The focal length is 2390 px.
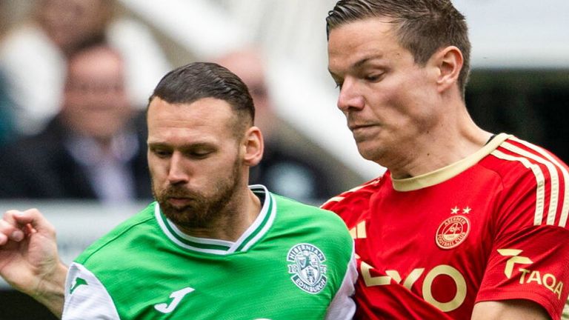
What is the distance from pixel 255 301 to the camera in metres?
7.79

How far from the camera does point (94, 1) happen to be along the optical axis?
64.0 feet

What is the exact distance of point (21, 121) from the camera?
19.4 m

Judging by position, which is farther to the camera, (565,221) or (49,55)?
(49,55)

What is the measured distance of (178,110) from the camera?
7676 mm

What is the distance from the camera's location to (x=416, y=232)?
801cm

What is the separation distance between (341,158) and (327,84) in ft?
3.25

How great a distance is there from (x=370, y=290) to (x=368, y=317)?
10cm

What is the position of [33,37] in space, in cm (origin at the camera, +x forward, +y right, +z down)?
(1994, -209, -102)

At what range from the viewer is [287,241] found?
26.7 feet

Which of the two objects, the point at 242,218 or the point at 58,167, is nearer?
the point at 242,218

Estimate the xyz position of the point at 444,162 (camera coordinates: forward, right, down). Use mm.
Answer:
(8156, 548, 9)

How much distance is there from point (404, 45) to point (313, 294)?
88cm

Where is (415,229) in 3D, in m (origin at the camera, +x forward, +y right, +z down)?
(8.03, 0.44, 0.23)

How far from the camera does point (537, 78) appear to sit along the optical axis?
23.1 m

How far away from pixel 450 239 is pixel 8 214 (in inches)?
58.6

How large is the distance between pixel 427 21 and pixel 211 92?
81cm

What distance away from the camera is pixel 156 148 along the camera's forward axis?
7637 mm

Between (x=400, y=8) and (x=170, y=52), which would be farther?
(x=170, y=52)

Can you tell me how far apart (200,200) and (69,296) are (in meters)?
0.52

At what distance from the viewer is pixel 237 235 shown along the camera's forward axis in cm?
804
